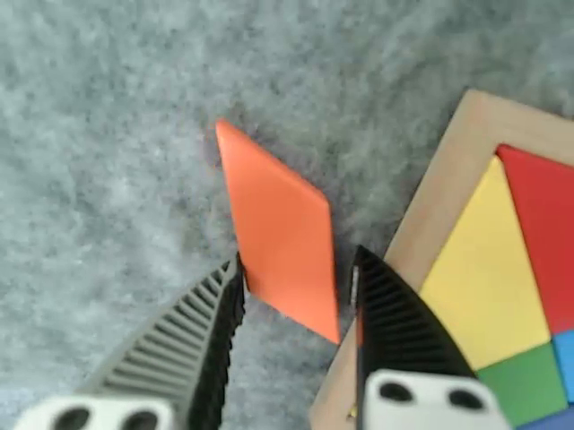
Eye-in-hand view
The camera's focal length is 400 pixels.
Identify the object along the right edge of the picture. It is a wooden-framed tray holding flat, brightly coloured shapes.
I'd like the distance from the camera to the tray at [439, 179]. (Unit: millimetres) Approx. 104 millimetres.
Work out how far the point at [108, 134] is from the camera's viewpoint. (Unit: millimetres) Approx. 102 millimetres.
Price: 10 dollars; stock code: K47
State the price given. 10 dollars
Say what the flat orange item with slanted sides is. It is a parallelogram-shaped piece, like one from a tangram puzzle.
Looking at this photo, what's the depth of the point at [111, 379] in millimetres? Approx. 79 millimetres.
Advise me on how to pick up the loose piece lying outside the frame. Grip it gently by two opposite edges and lift it straight up, as it looks flat and thin.
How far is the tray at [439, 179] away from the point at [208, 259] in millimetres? Approx. 67 millimetres.
